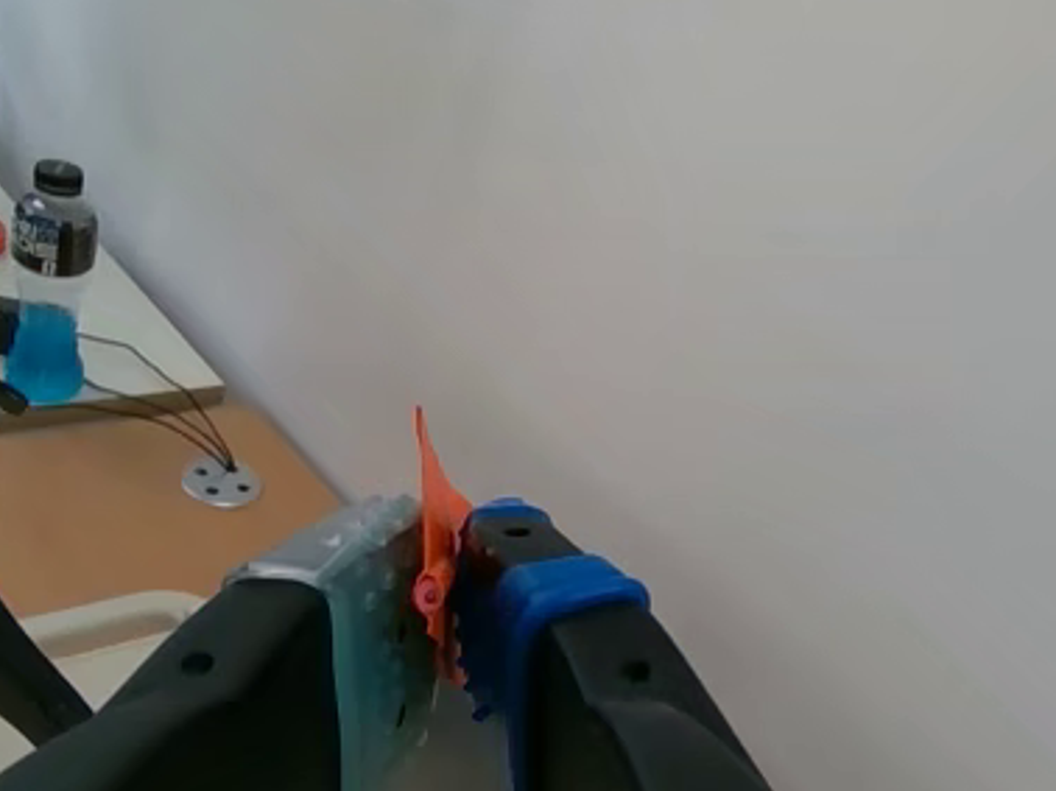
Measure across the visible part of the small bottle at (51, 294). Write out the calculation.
Real size ≈ 22.7 cm
Edges: (47, 404), (57, 161)
Size in the image = sqrt((57 - 47)^2 + (404 - 161)^2) = 243 px
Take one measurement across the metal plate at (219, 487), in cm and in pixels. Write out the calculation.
Real size ≈ 6.9 cm
Edges: (186, 477), (260, 490)
Size in the image = sqrt((260 - 186)^2 + (490 - 477)^2) = 75 px
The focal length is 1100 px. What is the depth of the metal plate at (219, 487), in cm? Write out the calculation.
Depth = focal length * real size / size in the image = 1100 * 6.9 / 75 = 101.2 cm
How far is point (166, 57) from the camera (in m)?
1.144
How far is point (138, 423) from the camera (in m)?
1.061
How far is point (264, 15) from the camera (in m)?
1.011
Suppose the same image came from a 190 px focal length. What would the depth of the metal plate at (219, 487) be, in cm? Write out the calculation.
Depth = focal length * real size / size in the image = 190 * 6.9 / 75 = 17.5 cm
